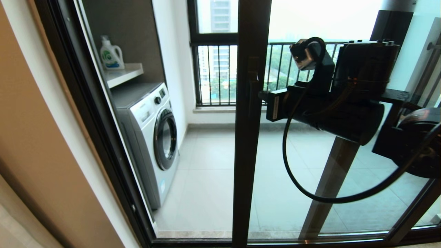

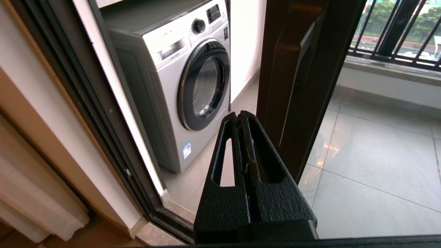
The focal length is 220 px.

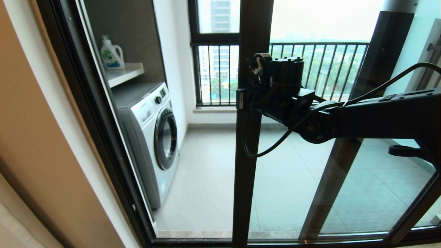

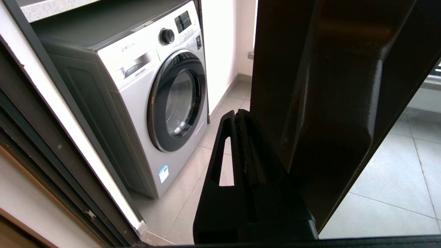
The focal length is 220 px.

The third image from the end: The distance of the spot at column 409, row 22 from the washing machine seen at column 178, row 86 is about 5.1 ft.
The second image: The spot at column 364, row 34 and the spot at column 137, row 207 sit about 6.0 ft from each other.
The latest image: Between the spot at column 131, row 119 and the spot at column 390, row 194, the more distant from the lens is the spot at column 390, row 194.
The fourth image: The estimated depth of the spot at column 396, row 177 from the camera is 4.0 ft.
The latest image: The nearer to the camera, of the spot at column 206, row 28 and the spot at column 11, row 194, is the spot at column 11, row 194.
